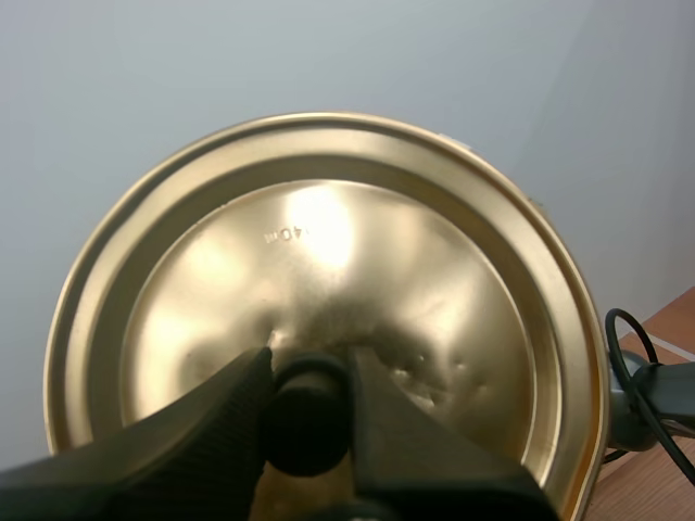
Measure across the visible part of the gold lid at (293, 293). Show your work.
Physical size: about 15.9 cm
Edges: (74, 265), (600, 334)
Size in pixels = sqrt((600 - 74)^2 + (334 - 265)^2) = 531 px
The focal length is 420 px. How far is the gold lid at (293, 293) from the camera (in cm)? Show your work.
Depth = focal length * physical size / size in pixels = 420 * 15.9 / 531 = 12.6 cm
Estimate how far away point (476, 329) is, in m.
0.14
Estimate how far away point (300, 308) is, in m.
0.14
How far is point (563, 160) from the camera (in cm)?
52.8
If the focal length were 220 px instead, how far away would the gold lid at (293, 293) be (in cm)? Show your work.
Depth = focal length * physical size / size in pixels = 220 * 15.9 / 531 = 6.6 cm
